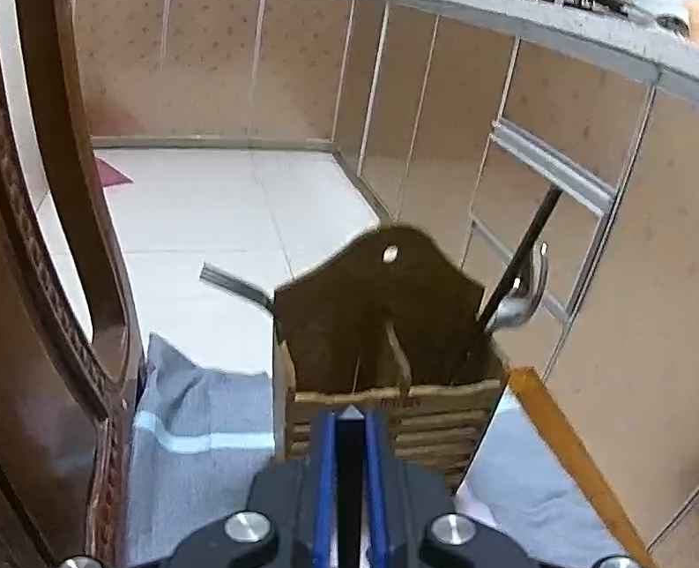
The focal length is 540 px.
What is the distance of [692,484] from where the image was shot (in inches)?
25.65

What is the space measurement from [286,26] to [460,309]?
196.5 cm

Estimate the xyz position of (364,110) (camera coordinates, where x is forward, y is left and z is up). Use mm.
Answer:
(1938, -56, 641)

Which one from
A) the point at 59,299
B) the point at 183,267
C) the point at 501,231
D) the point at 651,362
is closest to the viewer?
the point at 59,299

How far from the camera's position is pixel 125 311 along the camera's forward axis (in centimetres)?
38.0

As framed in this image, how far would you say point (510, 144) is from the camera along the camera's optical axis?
1.07 m

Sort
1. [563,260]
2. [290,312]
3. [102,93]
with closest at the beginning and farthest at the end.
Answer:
[290,312], [563,260], [102,93]

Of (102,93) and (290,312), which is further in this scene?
(102,93)

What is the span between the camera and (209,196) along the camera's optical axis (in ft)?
6.00

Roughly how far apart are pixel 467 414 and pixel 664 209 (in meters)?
0.58

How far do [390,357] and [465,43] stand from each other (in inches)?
45.01

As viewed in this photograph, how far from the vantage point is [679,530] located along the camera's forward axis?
0.66 metres

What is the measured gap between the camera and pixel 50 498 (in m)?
0.20

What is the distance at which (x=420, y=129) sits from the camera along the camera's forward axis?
150.9cm

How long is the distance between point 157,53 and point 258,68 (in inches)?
16.61

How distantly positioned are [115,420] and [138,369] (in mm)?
86

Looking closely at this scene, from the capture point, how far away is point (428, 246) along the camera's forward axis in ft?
1.12

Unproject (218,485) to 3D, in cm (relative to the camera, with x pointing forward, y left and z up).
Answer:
(38.5, 10.0, -15.3)

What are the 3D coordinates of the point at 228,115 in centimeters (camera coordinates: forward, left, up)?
(215.6, 50.5, 70.7)

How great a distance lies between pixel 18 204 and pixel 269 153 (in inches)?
83.07

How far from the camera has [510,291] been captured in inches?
14.01

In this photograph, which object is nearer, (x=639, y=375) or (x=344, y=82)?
(x=639, y=375)
